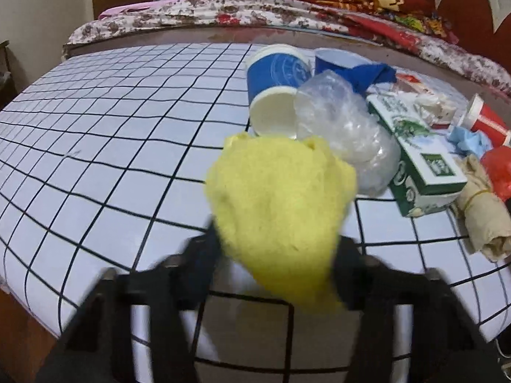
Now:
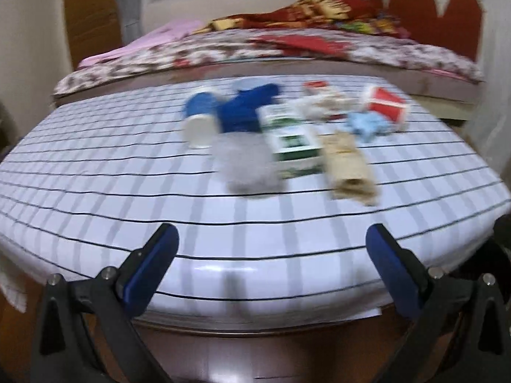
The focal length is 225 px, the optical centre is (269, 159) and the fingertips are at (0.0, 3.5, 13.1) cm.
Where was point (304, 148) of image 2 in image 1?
[454, 180]
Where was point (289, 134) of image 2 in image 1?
[425, 151]
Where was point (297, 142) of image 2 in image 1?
[439, 168]
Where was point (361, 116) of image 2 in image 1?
[472, 135]
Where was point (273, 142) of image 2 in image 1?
[417, 161]
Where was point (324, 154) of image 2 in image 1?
[464, 189]
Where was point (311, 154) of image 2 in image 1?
[457, 188]
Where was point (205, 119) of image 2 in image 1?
[296, 96]
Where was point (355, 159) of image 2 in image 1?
[502, 205]
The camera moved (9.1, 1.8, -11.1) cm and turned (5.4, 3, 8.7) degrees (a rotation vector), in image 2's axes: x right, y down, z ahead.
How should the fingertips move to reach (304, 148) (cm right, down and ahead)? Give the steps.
Same point in image 1: (454, 180)
Lens distortion: too large to triangulate
Depth ≈ 23.9 cm
Right of the camera = (x - centre x) × depth / focal length = (304 - 269) × 23.9 / 225 = 3.7 cm
Down from the camera = (y - centre y) × depth / focal length = (148 - 159) × 23.9 / 225 = -1.2 cm
From the fingertips = (right, down, depth) - fingertips = (3.7, -1.2, 23.9) - (0.0, 3.5, 13.1) = (3.7, -4.7, 10.8) cm
Between the fingers? no
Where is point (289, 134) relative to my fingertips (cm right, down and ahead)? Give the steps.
Same point in image 1: (425, 151)
Lens distortion: too large to triangulate
Depth ≈ 26.2 cm
Right of the camera = (x - centre x) × depth / focal length = (289 - 269) × 26.2 / 225 = 2.3 cm
Down from the camera = (y - centre y) × depth / focal length = (134 - 159) × 26.2 / 225 = -2.9 cm
From the fingertips = (right, down, depth) - fingertips = (2.3, -2.9, 26.2) - (0.0, 3.5, 13.1) = (2.3, -6.4, 13.1) cm
Between the fingers? no
